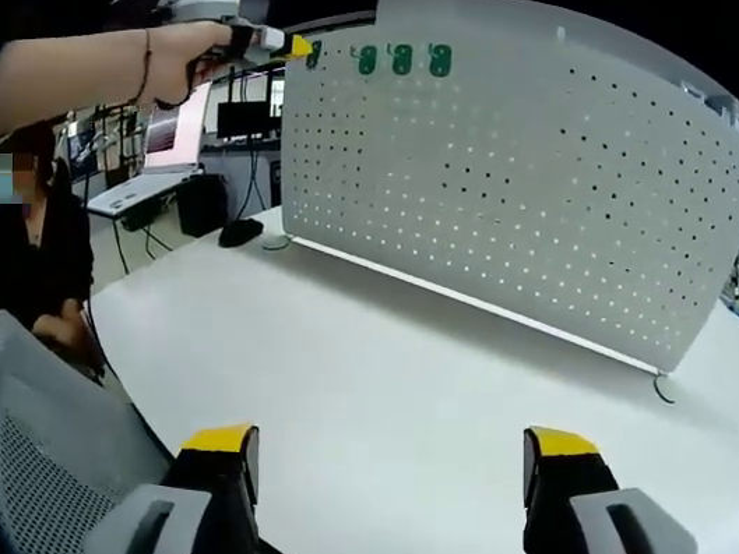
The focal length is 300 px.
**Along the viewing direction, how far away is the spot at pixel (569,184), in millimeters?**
266mm

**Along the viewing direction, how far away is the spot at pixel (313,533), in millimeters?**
142mm

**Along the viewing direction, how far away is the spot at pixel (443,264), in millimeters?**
398mm

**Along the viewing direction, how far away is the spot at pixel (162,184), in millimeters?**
544mm

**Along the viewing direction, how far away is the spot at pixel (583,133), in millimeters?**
232mm

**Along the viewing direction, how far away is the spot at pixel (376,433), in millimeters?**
223mm

